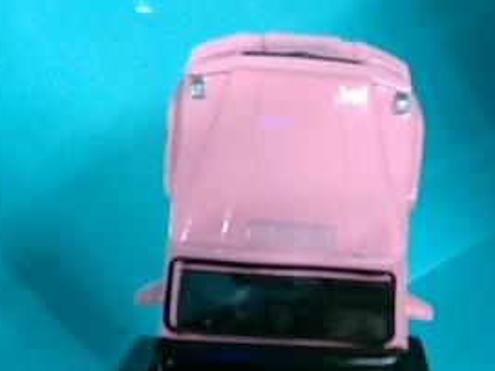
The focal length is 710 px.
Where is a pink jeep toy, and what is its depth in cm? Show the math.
Location: (296, 132)
Edges: (282, 342), (294, 35)
Size in pixels = √((294 − 282)² + (342 − 35)²) = 307 px
Physical size ≈ 6.3 cm
Depth = focal length × physical size ÷ size in pixels = 710 × 6.3 ÷ 307 = 14.6 cm
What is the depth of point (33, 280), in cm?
28.3
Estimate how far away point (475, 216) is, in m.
0.292
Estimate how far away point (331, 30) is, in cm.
26.0
